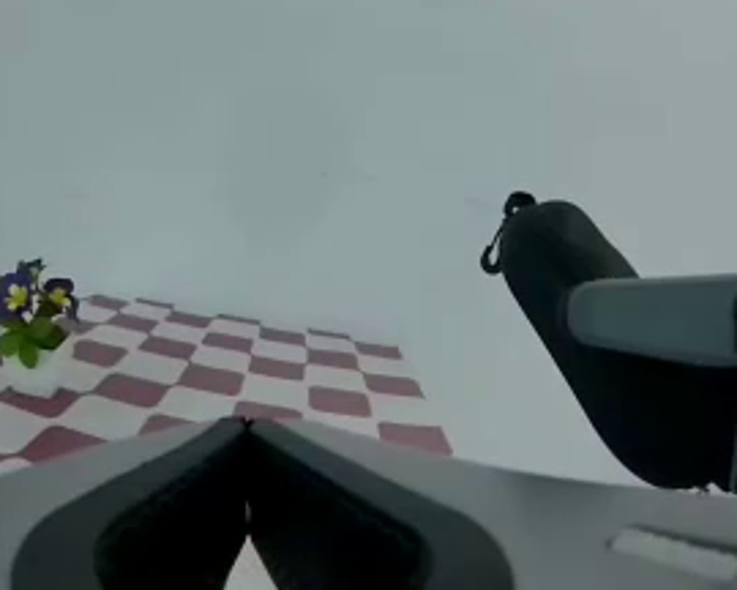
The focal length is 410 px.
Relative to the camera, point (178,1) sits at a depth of 618 mm.
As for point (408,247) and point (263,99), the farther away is point (408,247).
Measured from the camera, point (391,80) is 740 mm away.
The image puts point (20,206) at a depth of 653 mm.
